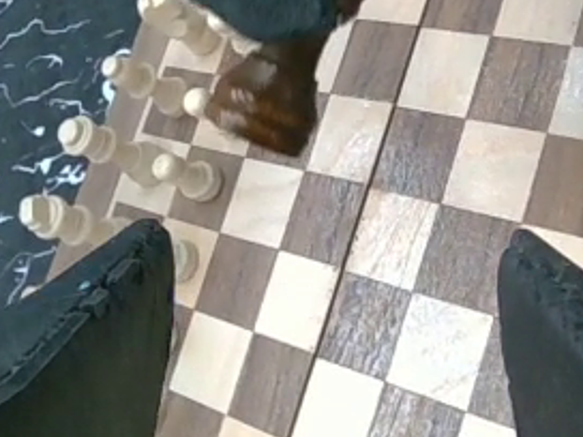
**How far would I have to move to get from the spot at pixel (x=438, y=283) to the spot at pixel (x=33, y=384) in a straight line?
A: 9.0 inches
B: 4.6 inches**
A

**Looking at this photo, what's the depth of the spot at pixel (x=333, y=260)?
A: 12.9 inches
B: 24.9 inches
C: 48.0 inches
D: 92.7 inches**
A

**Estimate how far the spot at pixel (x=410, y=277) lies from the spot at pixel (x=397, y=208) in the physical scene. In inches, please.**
1.0 inches.

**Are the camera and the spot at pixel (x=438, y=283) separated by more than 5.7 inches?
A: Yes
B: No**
A

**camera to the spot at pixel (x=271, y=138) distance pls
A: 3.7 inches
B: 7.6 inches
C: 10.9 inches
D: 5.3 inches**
D

